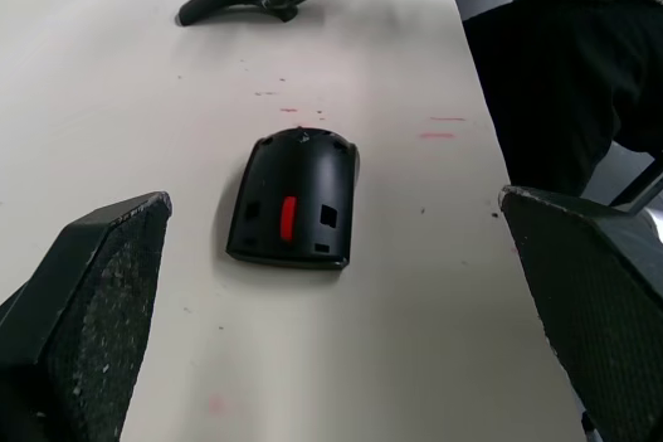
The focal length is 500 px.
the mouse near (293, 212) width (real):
5.6 cm
